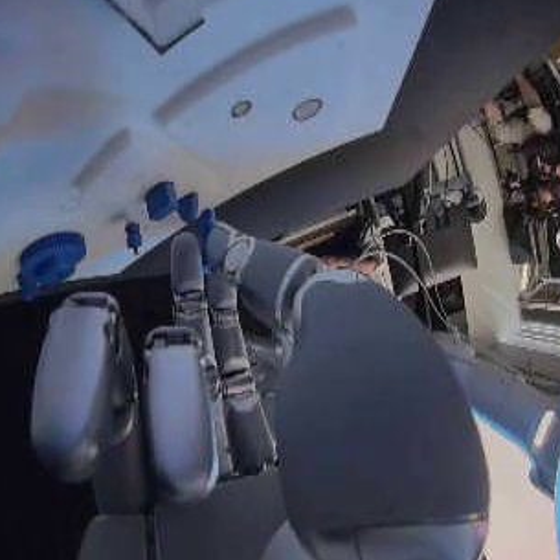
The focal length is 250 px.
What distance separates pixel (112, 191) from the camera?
154 millimetres
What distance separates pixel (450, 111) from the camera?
241 millimetres
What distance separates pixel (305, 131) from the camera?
201 millimetres
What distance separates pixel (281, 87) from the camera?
137 millimetres
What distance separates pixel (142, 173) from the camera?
154 millimetres
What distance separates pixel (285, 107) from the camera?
157 millimetres
